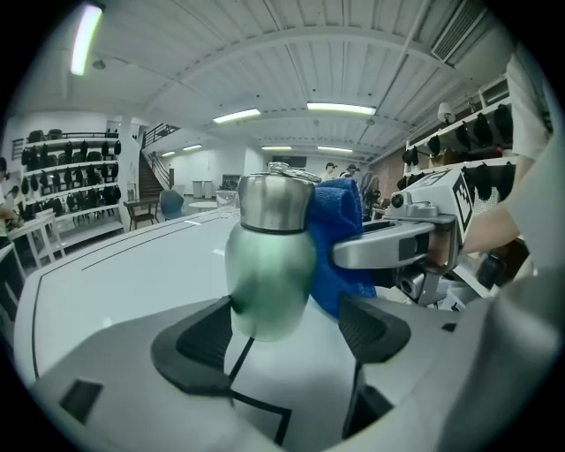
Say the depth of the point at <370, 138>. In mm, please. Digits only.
3211
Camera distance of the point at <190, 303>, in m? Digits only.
0.128
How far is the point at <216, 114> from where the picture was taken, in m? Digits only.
2.624
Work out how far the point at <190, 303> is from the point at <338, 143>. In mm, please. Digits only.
5365
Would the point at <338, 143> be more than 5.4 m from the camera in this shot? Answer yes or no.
No
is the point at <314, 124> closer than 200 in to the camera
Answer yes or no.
Yes
